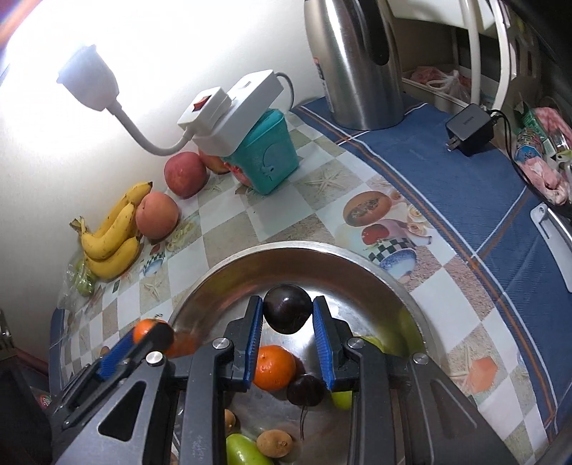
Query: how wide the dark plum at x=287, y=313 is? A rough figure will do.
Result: 3 cm
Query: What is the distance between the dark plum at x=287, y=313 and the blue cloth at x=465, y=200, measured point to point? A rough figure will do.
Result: 22 cm
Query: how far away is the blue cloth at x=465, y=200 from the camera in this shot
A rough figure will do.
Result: 17 cm
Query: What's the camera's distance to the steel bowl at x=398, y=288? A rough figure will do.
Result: 13 cm
